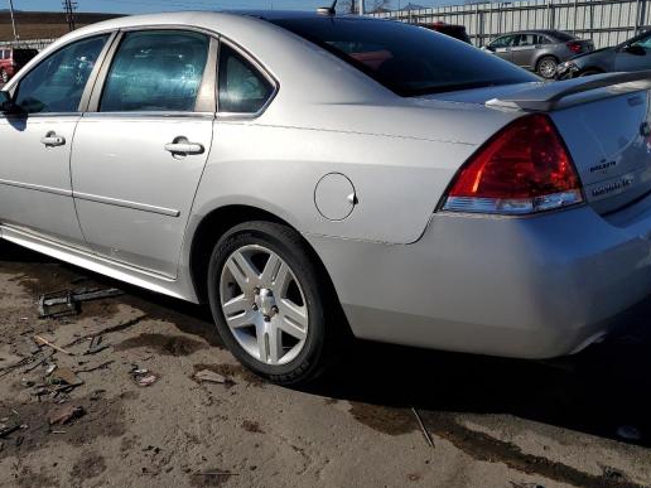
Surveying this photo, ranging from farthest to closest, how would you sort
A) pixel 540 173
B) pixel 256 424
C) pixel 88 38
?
pixel 88 38 → pixel 256 424 → pixel 540 173

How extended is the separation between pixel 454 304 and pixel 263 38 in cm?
145

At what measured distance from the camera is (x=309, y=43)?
2844 mm

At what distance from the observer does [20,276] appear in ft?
14.6

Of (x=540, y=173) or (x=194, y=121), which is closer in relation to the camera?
(x=540, y=173)

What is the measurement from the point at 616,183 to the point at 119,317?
2.67 m

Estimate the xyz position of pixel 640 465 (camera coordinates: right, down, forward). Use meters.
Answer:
(1.10, 0.78, 2.39)

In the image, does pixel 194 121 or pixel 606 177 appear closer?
pixel 606 177

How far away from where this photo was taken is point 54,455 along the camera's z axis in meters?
2.53

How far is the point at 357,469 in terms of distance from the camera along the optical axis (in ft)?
7.92

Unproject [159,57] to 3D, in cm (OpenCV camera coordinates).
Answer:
(-83, -94, 328)

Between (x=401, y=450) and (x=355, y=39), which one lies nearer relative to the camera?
(x=401, y=450)

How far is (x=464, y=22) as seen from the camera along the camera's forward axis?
94.6 feet

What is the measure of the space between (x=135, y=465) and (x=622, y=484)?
1.71 metres

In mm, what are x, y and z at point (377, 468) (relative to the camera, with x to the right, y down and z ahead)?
(187, 806, 2419)

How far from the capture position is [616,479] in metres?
2.33

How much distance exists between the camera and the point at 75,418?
2.77 m

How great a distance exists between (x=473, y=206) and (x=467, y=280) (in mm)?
249

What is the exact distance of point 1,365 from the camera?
3.24 metres

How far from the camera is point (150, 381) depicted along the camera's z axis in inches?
120

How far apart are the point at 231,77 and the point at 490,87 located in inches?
44.6

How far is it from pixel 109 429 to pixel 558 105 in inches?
83.0

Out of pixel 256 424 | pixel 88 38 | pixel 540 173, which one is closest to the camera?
pixel 540 173
